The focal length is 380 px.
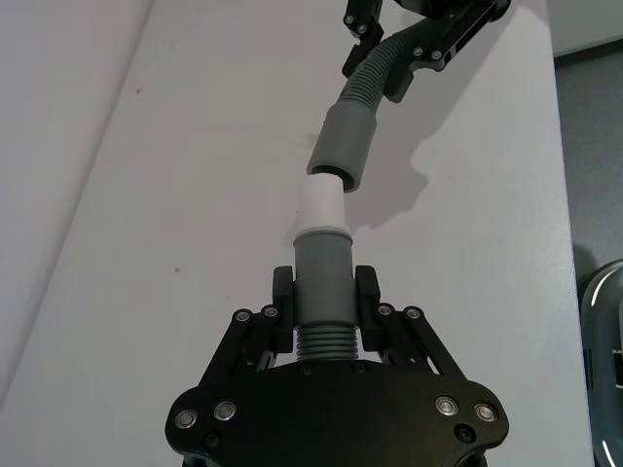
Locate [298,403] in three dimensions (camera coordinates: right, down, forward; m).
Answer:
(-0.004, 0.048, 0.110)

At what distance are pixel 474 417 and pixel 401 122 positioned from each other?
1.113 feet

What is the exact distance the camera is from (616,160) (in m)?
0.98

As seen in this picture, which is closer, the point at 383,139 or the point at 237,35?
the point at 383,139

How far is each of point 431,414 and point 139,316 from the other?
32.2 centimetres

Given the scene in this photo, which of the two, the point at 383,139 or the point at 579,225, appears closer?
the point at 383,139

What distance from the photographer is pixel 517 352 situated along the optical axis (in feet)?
0.89

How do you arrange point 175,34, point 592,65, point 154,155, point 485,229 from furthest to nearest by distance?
point 592,65
point 175,34
point 154,155
point 485,229

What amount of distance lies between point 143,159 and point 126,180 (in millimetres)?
34

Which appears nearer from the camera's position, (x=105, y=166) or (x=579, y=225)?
(x=105, y=166)

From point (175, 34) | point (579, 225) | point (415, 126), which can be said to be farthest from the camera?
point (579, 225)

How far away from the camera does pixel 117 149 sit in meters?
0.49

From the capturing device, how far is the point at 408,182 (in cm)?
35.9

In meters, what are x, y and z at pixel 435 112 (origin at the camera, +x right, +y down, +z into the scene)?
(0.128, -0.126, 0.392)

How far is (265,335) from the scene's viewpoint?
14.5 cm

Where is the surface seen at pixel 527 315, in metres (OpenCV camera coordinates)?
(0.161, 0.060, 0.282)

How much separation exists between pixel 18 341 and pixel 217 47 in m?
0.45

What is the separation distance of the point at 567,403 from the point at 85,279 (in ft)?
1.44

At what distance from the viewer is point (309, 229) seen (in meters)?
0.17

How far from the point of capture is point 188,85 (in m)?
0.52

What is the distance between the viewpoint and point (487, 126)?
366mm

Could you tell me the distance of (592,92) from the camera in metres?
1.08

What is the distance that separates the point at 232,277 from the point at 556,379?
266 mm
